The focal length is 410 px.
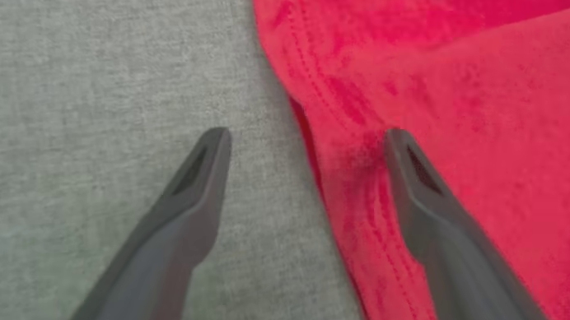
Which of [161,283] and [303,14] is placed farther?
[303,14]

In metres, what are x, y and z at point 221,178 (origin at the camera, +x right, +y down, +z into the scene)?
(-0.014, 0.004, 0.093)

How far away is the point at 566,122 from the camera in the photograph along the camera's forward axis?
137 millimetres

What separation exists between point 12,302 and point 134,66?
0.07 m

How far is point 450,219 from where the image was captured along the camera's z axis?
74 mm

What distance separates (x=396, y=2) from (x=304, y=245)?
8.6 cm

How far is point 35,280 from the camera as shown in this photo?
0.356ft

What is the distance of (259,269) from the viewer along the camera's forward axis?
0.12 m

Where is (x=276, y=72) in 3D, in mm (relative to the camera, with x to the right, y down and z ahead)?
(-3, -27, 121)

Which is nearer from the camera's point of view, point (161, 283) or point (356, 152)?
point (161, 283)

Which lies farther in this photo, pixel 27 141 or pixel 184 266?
pixel 27 141

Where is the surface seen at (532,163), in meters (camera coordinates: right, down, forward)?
(0.086, 0.001, 0.134)

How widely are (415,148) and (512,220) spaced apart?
2.49 inches

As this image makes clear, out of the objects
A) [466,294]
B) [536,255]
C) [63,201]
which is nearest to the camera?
[466,294]

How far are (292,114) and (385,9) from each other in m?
0.05

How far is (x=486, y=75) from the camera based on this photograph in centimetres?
12.8

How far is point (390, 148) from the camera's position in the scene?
0.318 ft

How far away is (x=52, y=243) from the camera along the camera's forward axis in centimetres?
11.0

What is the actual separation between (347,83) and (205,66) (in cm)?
4.4

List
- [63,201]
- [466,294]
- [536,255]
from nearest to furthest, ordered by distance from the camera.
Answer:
[466,294], [63,201], [536,255]

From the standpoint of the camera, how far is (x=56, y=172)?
0.11 metres

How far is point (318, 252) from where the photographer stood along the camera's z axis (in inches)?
4.73
